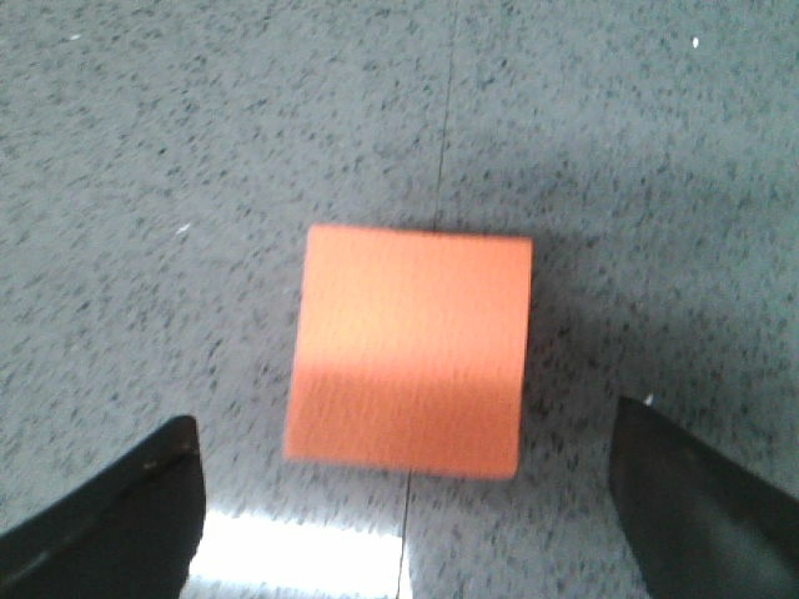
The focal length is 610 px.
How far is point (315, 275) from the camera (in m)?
0.167
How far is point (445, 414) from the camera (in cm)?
15.7
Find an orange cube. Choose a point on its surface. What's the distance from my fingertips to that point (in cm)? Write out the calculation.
Where the fingertips would meet: at (411, 453), depth ≈ 11.7 cm
Orange cube: at (412, 337), depth ≈ 16.2 cm
Forward = object depth − fingertip depth = 16.2 − 11.7 = 4.5 cm
Right of the fingertips ≈ 0.2 cm
Down from the fingertips ≈ -1.8 cm
Distance = √(forward² + right² + down²) = √(4.5² + 0.2² + (-1.8)²) = 4.9 cm
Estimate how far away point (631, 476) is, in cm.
10.6
